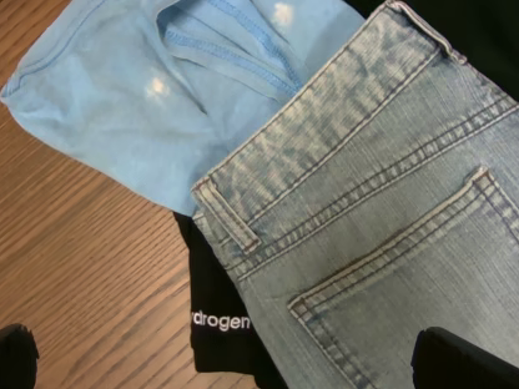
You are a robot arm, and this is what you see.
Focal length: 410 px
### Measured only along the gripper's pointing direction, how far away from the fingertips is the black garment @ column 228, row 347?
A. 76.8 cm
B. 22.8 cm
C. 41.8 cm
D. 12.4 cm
D

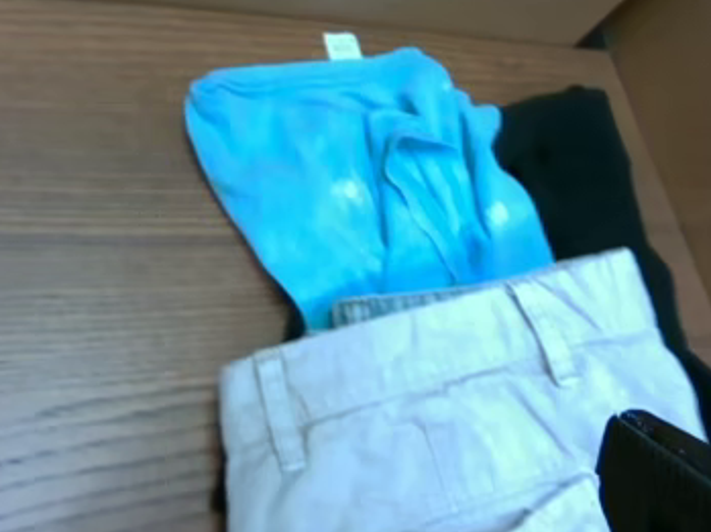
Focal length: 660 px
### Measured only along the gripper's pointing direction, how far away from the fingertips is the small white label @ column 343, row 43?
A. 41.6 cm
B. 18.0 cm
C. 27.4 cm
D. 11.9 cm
A

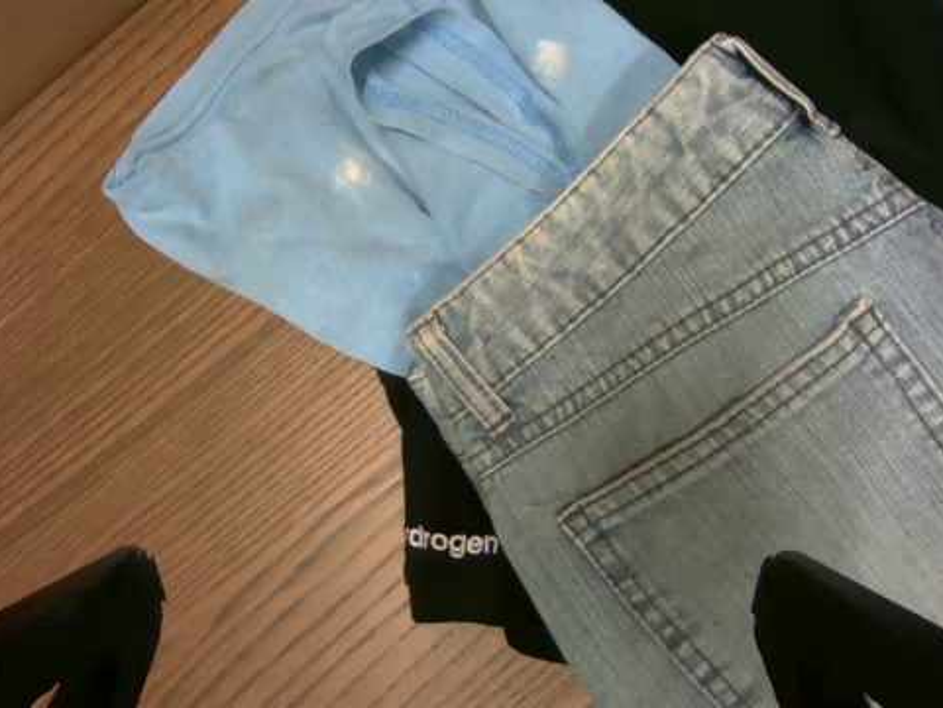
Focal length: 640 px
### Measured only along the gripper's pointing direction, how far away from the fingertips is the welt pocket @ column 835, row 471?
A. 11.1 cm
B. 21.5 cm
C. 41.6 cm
A

